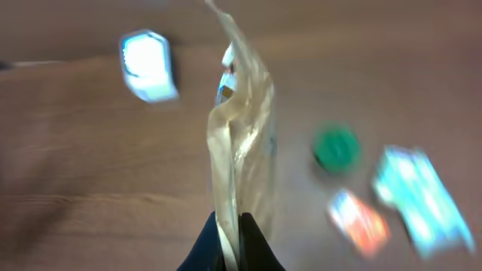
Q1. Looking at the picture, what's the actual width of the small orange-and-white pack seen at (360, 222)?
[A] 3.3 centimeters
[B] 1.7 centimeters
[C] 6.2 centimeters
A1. C

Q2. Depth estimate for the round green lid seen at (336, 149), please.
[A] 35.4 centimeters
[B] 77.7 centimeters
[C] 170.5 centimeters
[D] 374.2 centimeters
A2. A

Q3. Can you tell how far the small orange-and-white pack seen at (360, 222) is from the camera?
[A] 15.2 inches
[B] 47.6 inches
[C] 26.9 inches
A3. A

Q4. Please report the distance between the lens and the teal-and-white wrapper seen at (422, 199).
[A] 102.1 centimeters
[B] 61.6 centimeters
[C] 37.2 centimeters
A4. C

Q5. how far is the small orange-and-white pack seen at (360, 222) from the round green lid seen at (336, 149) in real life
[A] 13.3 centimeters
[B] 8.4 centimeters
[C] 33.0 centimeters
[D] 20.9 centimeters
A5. A

